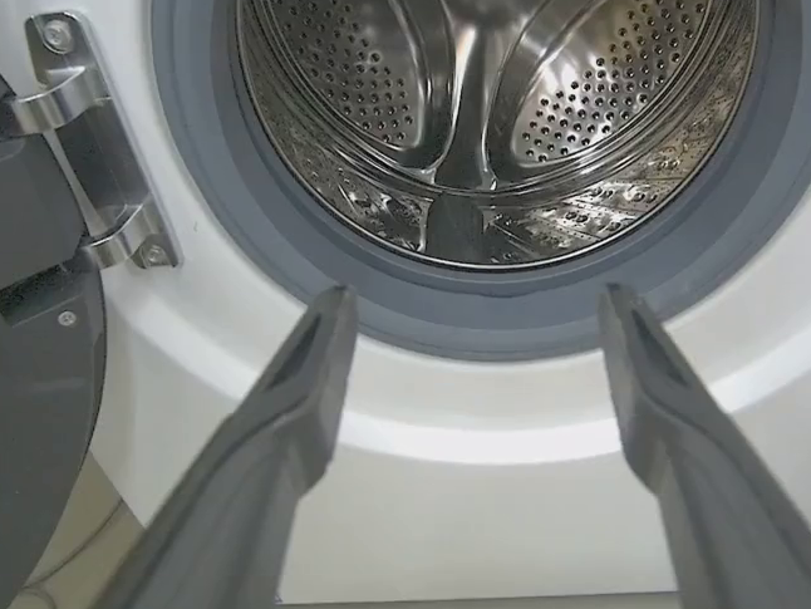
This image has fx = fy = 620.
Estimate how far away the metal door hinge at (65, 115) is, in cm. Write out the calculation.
Physical size ~ 12.1 cm
Edges: (27, 19), (123, 261)
Size in pixels = sqrt((123 - 27)**2 + (261 - 19)**2) = 260 px
Depth = focal length * physical size / size in pixels = 620 * 12.1 / 260 = 28.9 cm
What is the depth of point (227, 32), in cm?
30.1
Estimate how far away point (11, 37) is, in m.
0.28
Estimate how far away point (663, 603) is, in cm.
57.0
